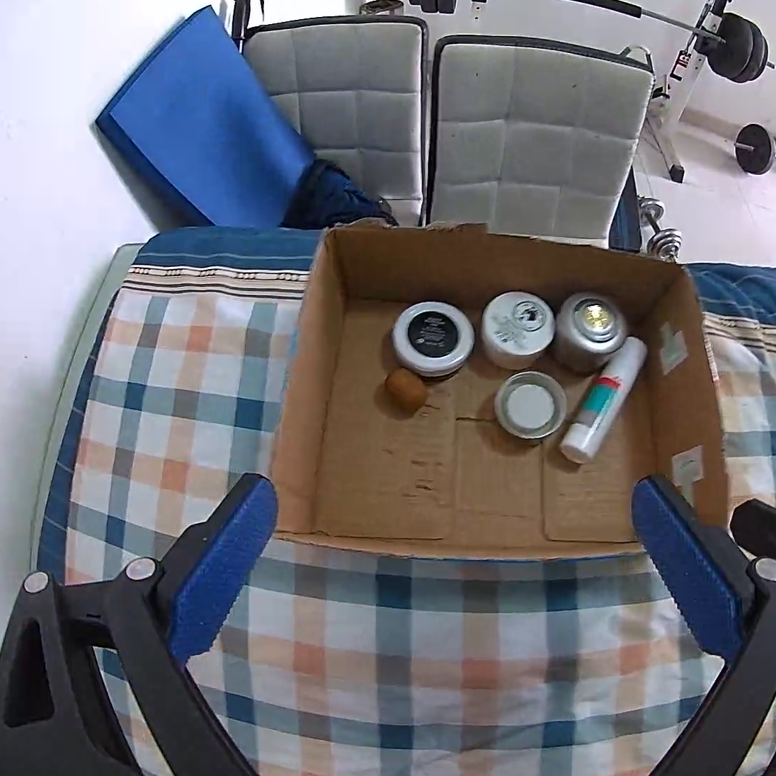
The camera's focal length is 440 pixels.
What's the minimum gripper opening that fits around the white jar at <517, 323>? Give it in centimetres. Roughly 7.0 cm.
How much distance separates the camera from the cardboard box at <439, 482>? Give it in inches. Approximately 14.5 in.
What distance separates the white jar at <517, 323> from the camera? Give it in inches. Approximately 15.8 in.
